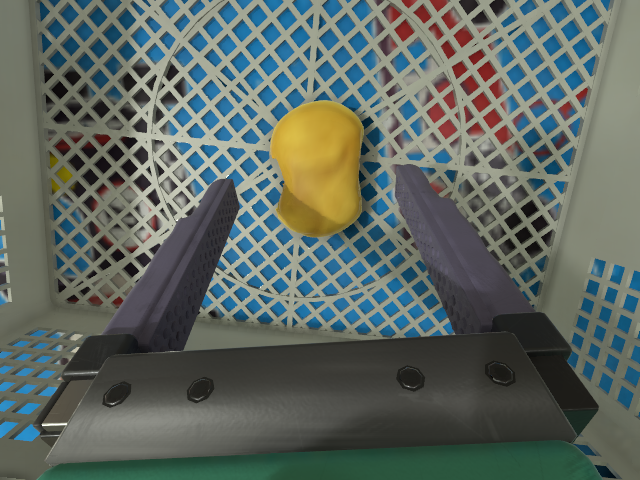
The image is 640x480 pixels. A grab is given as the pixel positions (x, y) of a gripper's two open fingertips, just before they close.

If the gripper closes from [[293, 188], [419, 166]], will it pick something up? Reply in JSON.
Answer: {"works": false, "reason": "finger_hits_object"}

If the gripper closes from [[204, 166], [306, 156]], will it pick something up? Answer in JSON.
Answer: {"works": false, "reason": "finger_hits_object"}

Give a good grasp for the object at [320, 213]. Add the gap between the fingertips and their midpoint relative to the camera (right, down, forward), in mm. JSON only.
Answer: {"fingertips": [[259, 170], [373, 172]], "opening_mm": 74, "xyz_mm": [-3, -45, 212]}

